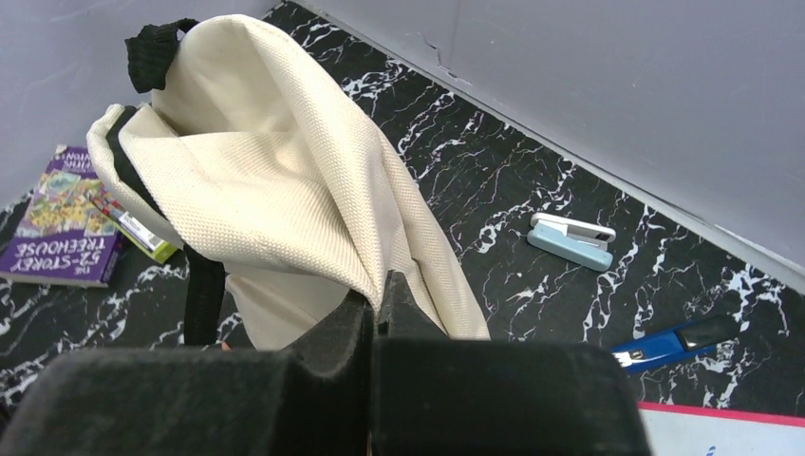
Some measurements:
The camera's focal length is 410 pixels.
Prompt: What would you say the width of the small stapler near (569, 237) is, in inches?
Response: 2.0 inches.

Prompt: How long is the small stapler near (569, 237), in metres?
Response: 0.096 metres.

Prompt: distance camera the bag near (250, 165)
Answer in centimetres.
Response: 14.3 centimetres.

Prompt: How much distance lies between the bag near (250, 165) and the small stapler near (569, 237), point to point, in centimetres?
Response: 46.3 centimetres.

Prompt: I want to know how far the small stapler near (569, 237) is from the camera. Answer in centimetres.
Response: 52.2 centimetres.

